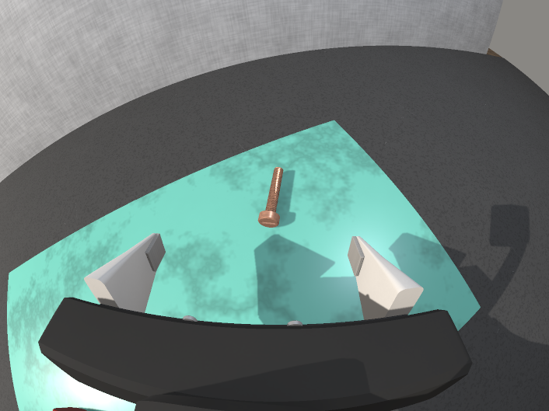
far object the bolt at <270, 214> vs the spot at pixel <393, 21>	The spot at pixel <393, 21>.
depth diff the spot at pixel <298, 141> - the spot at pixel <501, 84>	-8.2 cm.
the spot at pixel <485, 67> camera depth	34.8 cm.
